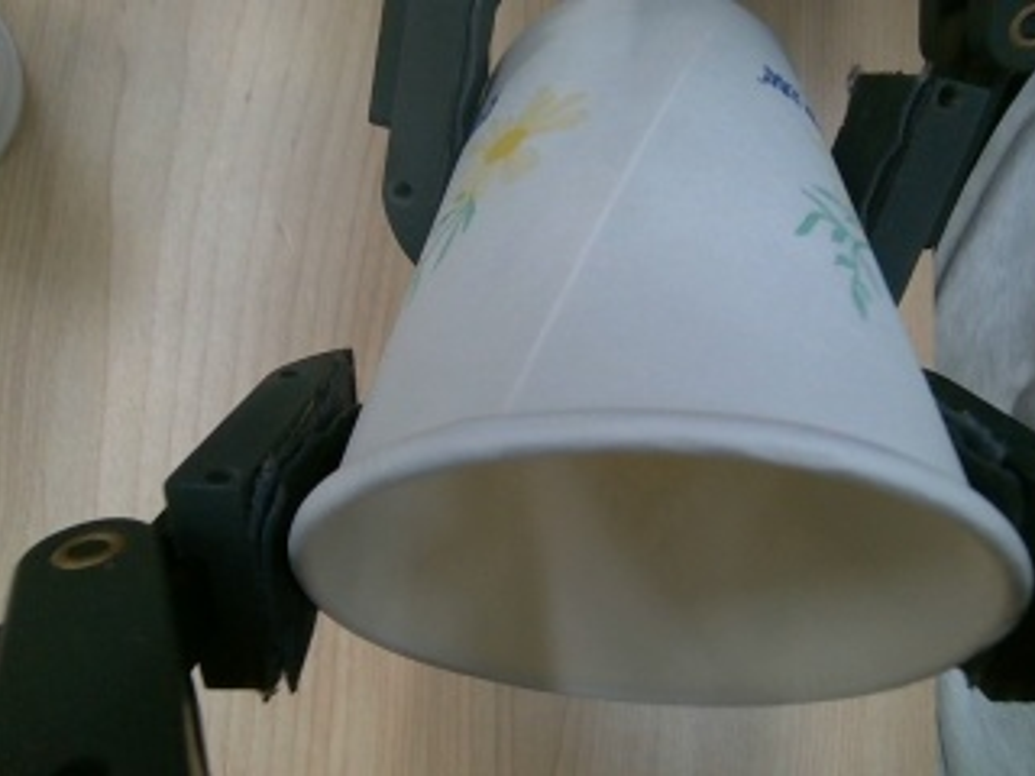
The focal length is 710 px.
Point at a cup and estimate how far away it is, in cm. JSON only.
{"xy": [651, 324], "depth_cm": 5.2}
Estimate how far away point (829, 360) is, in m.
0.054
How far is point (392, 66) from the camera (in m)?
0.097
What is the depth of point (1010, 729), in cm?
22.2
